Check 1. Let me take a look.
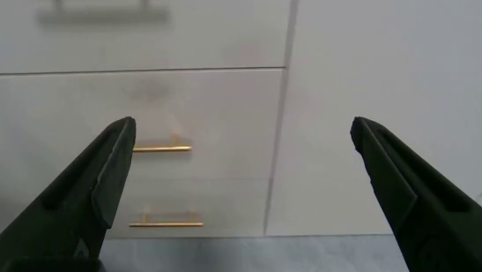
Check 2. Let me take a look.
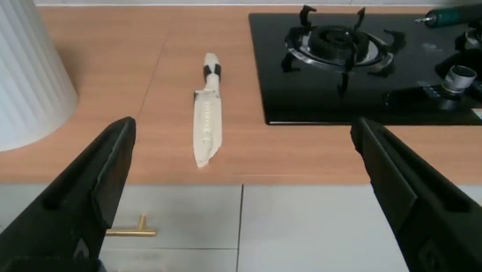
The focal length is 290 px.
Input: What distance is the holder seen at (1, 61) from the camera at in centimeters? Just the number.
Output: 31.5
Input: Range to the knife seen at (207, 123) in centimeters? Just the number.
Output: 41.3
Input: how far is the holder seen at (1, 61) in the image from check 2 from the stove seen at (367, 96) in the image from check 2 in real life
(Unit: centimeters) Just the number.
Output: 52.3
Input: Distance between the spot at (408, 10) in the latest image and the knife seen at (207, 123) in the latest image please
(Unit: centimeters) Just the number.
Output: 71.8
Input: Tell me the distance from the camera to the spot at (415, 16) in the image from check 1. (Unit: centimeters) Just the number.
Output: 35.2
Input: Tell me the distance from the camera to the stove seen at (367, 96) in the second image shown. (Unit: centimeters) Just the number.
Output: 50.2
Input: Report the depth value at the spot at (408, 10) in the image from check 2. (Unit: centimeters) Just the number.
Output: 80.8
